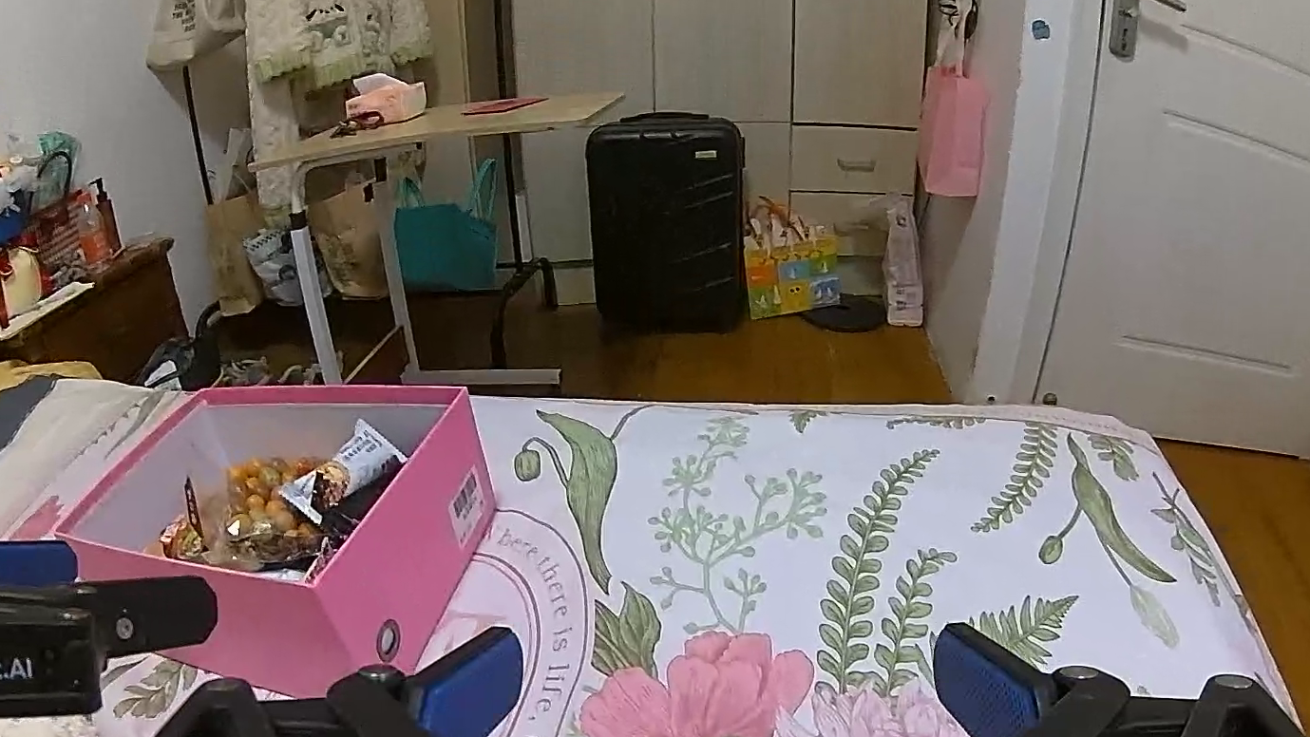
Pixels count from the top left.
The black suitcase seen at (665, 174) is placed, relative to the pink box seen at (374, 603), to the right in this shot.
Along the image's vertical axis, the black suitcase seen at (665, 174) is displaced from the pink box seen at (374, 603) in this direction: up.
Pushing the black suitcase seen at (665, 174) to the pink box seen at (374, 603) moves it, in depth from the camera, closer
